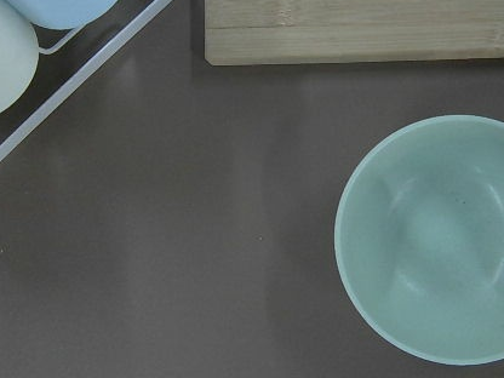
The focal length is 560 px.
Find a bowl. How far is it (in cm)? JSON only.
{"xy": [463, 240], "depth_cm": 36.2}
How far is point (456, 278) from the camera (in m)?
0.36
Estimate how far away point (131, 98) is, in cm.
38.3
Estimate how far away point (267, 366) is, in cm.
36.9
